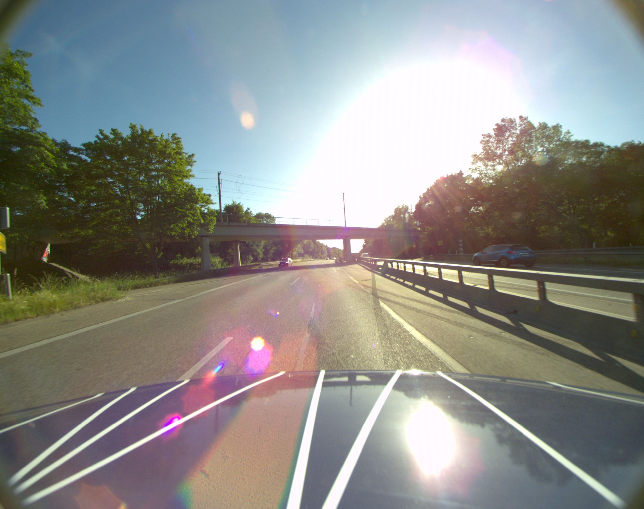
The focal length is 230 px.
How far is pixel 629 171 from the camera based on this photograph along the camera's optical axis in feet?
95.2

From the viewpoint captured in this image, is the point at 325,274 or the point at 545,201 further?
the point at 545,201

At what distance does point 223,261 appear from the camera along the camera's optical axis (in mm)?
43275

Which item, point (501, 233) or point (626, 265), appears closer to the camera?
point (626, 265)

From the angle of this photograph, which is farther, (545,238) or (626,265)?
(545,238)

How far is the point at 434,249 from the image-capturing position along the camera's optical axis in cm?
5343

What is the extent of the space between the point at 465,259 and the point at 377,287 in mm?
21588

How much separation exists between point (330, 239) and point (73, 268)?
1534 inches

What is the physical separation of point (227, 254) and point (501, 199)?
174 feet

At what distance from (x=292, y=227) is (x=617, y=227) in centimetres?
4191

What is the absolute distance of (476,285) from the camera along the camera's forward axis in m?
8.64

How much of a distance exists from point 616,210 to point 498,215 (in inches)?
482

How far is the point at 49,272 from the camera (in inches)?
850

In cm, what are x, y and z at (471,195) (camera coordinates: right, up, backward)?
(2687, 1106, -4095)

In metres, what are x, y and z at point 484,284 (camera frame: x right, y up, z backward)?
(6.22, -1.05, -8.73)

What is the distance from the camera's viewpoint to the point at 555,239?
3317 centimetres

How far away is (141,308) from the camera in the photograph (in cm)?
808

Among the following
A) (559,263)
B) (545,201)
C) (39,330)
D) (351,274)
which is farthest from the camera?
(545,201)

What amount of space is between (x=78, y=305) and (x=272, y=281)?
9.04 meters

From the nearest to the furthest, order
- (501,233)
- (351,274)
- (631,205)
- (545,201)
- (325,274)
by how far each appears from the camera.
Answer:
(351,274) < (325,274) < (631,205) < (545,201) < (501,233)

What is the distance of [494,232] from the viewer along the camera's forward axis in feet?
123

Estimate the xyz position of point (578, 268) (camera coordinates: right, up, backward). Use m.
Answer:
(15.33, -0.69, -13.56)

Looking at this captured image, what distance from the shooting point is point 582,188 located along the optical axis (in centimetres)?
2722
